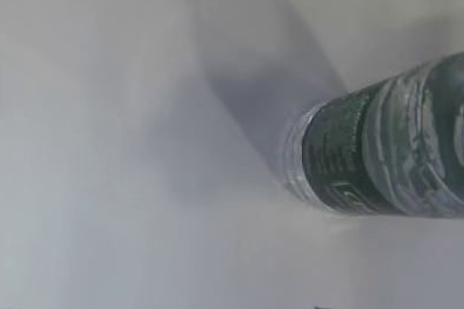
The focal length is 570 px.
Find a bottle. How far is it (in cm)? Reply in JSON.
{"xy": [429, 141], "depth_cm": 18.5}
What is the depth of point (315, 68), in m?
0.294
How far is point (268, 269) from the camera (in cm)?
29.0
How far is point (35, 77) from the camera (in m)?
0.271
